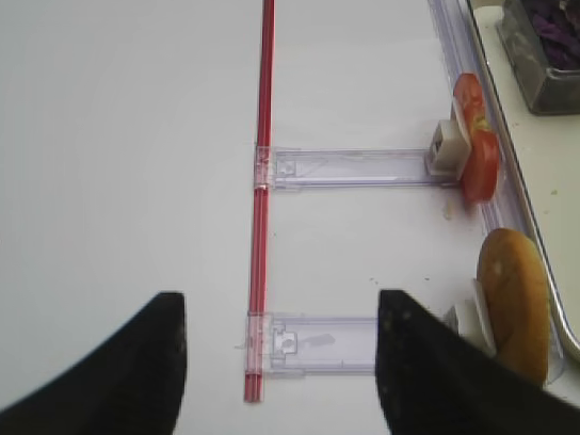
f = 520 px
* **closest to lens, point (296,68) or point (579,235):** Point (579,235)
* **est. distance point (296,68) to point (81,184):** 210mm
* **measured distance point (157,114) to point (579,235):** 337mm
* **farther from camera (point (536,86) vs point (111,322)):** Point (536,86)
